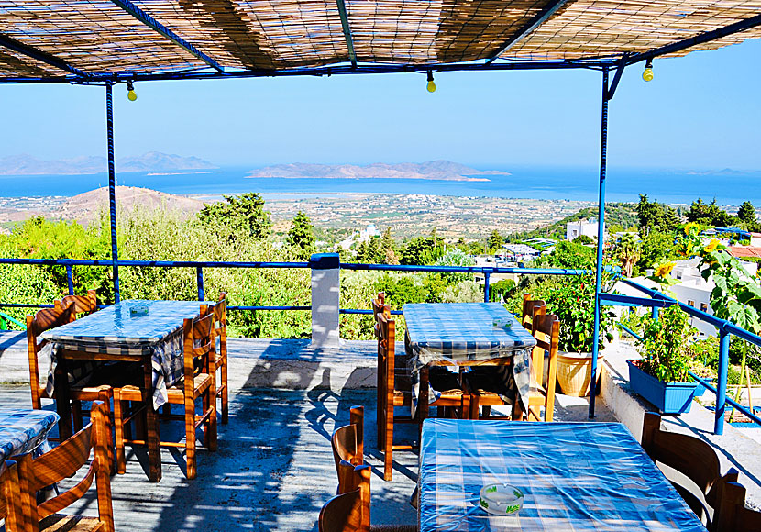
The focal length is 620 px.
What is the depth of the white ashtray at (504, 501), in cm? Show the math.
Endpoints: (479, 498), (524, 498)
Actual size ≈ 12.2 cm
Size in the image = 524 - 479 = 45 px
Depth = focal length × actual size / size in the image = 620 × 12.2 / 45 = 168.1 cm
